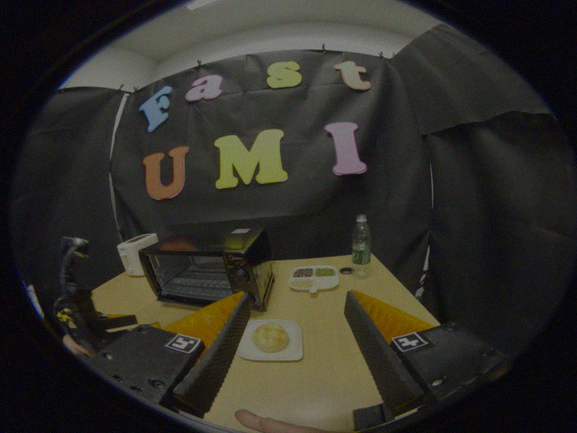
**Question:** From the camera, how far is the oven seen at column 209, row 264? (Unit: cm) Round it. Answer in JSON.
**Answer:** {"estimate_cm": 63}

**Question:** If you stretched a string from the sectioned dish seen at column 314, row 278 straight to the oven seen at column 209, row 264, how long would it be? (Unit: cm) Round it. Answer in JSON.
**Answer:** {"estimate_cm": 37}

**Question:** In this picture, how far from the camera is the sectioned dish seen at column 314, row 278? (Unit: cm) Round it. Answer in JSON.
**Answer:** {"estimate_cm": 59}

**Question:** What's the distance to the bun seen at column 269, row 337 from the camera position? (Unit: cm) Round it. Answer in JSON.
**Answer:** {"estimate_cm": 28}

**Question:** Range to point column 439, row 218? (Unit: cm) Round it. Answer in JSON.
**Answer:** {"estimate_cm": 73}

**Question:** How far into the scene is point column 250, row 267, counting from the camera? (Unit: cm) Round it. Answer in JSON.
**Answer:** {"estimate_cm": 40}

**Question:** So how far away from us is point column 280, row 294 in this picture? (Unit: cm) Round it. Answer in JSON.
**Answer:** {"estimate_cm": 53}

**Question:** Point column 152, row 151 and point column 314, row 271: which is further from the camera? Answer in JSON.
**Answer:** {"estimate": "point column 152, row 151"}

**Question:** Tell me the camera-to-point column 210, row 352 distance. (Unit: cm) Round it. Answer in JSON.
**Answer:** {"estimate_cm": 6}

